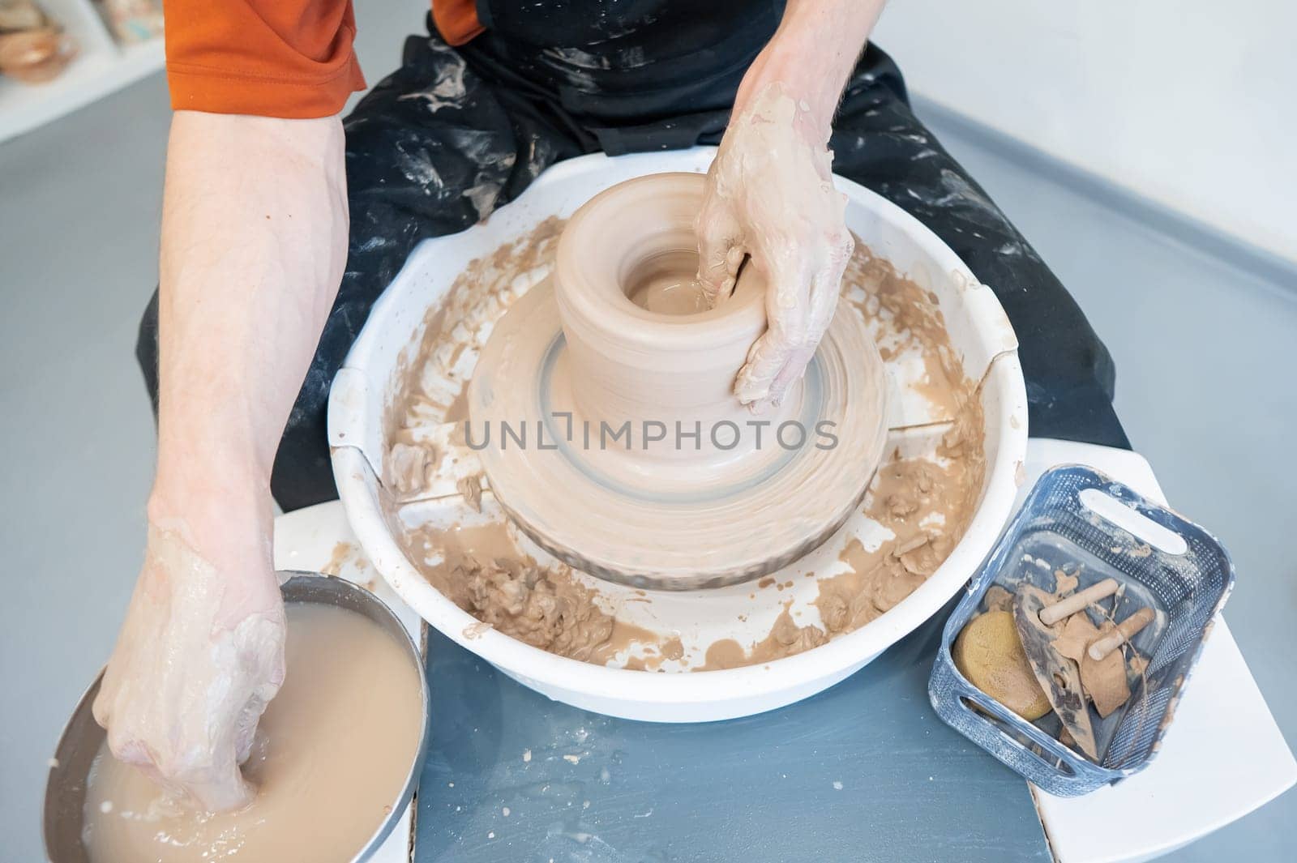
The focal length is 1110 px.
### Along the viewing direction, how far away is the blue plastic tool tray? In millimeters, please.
Approx. 850 mm.

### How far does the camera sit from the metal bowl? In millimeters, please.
Approx. 747 mm.

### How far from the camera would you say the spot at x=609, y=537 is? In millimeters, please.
Approx. 826 mm.

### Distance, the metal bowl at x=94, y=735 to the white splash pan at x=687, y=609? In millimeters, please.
Approx. 424 mm.

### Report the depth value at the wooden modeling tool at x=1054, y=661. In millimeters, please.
Approx. 798 mm.

